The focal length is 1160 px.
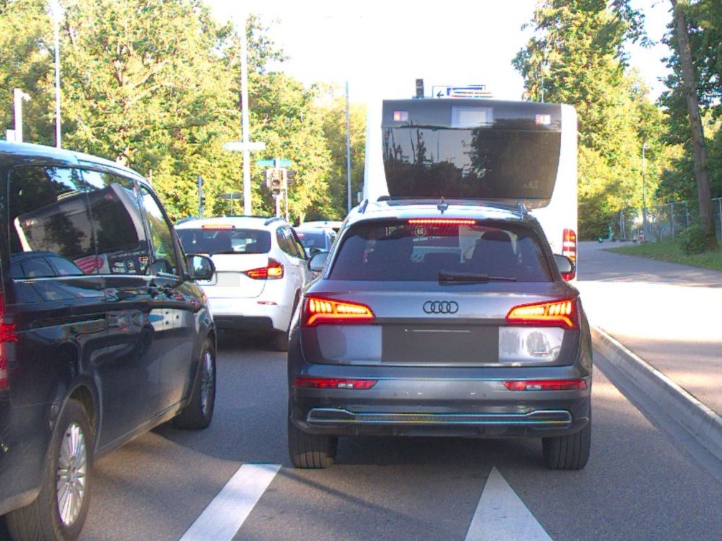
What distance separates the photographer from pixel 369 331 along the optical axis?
659 cm

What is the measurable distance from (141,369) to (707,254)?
1138 inches

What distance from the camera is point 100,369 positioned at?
599cm

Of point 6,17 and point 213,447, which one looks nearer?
point 213,447

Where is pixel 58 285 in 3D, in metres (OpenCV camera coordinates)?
(-1.30, 0.06, 5.17)

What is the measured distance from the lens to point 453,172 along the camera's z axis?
13.2 meters

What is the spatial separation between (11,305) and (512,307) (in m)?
2.79

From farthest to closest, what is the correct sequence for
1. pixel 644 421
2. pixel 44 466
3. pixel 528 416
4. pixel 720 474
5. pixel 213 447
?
pixel 644 421 → pixel 213 447 → pixel 720 474 → pixel 528 416 → pixel 44 466

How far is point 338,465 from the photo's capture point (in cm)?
714

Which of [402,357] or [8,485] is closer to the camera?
[8,485]

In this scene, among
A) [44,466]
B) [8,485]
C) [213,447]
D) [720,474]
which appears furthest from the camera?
[213,447]

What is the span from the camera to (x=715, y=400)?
872cm

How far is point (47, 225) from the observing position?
5374 millimetres

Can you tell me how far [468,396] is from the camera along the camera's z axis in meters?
6.47

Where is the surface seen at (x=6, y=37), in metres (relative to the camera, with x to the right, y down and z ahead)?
(-23.47, -14.84, 79.25)

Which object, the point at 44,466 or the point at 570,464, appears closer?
the point at 44,466

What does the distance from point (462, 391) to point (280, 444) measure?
2095mm

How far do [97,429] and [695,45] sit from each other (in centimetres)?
4487

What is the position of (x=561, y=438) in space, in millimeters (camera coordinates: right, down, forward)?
(1204, 965, 6914)

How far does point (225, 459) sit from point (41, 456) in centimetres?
264

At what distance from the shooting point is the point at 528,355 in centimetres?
656

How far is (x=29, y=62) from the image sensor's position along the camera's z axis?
3059 inches

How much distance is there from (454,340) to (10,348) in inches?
103
